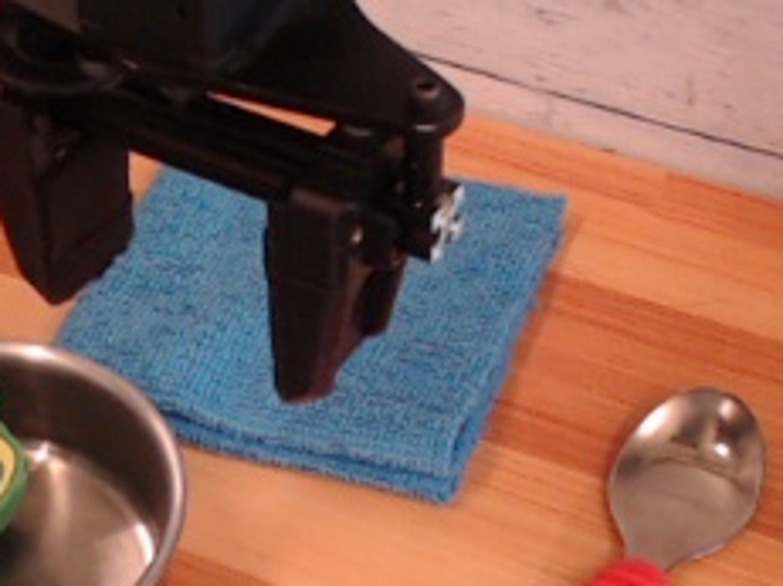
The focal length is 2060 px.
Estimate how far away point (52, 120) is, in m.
0.365
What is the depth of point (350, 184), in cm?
32.9
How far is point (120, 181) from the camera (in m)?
0.393
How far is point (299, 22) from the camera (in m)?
0.337
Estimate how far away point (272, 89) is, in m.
0.324
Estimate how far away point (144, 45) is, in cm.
33.2
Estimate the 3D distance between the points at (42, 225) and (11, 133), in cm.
2.1
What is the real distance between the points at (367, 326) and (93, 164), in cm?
5.9
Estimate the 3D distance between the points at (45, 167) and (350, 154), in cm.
6.6
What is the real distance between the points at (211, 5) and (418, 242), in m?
0.051
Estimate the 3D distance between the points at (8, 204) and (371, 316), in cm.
6.9
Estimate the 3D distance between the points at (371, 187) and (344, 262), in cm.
1.3
